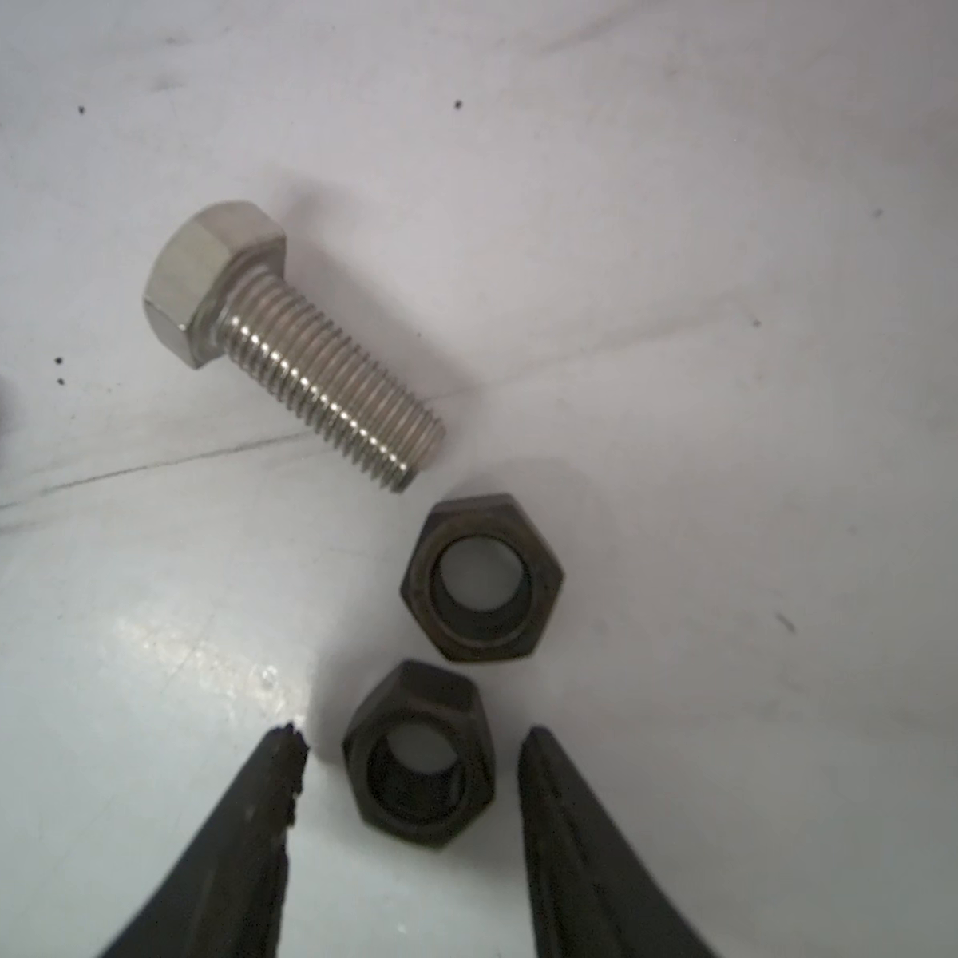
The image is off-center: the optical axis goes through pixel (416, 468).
[request] Using the camera's axis convention (x right, y down, z forward), give the vector in centimetres that goes from the gripper's fingertips to the smaller black hex nut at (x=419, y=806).
[reply] (0.4, 0.6, -0.3)
[request] Find the displacement vector from the gripper fingertips to the silver bolt, in centimetres, with components along the camera axes, x right, y down, z forward.
[reply] (-2.6, -7.2, -1.2)
